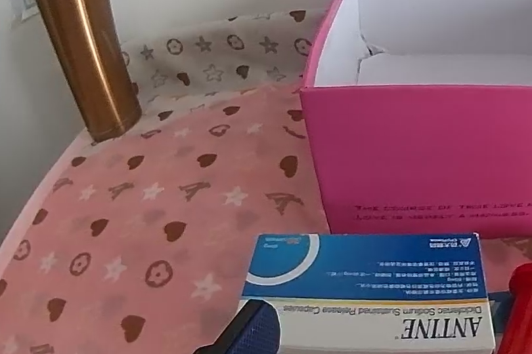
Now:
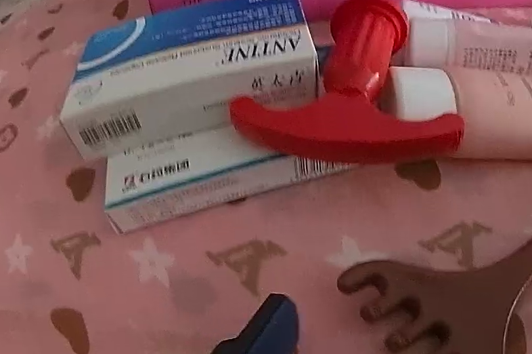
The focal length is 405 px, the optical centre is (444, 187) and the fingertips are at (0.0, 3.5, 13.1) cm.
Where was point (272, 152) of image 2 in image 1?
out of view
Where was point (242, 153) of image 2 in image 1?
out of view
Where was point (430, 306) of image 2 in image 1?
out of view
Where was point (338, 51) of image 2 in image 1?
[514, 333]
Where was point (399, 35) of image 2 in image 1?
out of view
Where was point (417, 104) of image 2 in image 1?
out of view
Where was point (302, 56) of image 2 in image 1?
[481, 345]
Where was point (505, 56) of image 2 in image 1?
out of view
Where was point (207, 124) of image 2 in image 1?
out of view
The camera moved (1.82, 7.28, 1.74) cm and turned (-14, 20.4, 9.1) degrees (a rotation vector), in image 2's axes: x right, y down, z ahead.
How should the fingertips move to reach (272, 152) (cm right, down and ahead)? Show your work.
Same point in image 1: out of view, so can't triangulate
Estimated depth ~ 13.9 cm
Right of the camera ~ -6.3 cm
Down from the camera ~ -1.3 cm
From the fingertips = (right, down, depth) - fingertips = (-6.3, -1.3, 13.9) - (0.0, 3.5, 13.1) = (-6.3, -4.8, 0.8) cm
Would the fingertips close on that exact spot? no
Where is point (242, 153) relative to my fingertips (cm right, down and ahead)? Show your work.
Same point in image 1: out of view, so can't triangulate
Estimated depth ~ 13.6 cm
Right of the camera ~ -7.5 cm
Down from the camera ~ -1.3 cm
From the fingertips = (right, down, depth) - fingertips = (-7.5, -1.3, 13.6) - (0.0, 3.5, 13.1) = (-7.5, -4.8, 0.5) cm
Would the fingertips close on that exact spot? no
